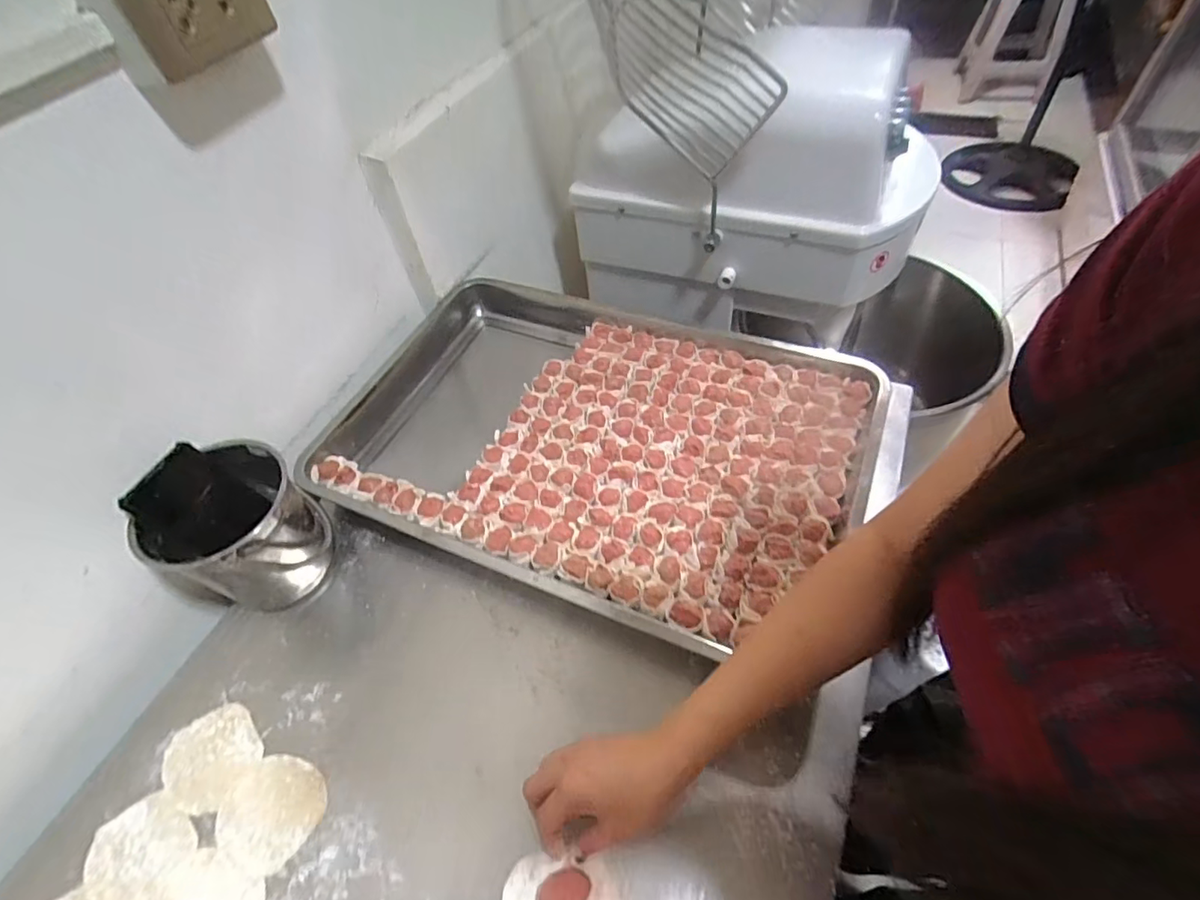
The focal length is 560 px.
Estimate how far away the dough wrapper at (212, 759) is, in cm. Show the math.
Endpoints: (249, 710), (173, 798)
Actual span ≈ 10.4 cm
Span in pixels = sqrt((249 - 173)^2 + (798 - 710)^2) = 116 px
Distance from the camera = focal length * actual span / span in pixels = 560 * 10.4 / 116 = 50.2 cm
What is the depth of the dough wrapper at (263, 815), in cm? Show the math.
Endpoints: (305, 759), (236, 860)
Actual span ≈ 10.2 cm
Span in pixels = sqrt((305 - 236)^2 + (860 - 759)^2) = 122 px
Distance from the camera = focal length * actual span / span in pixels = 560 * 10.2 / 122 = 46.8 cm
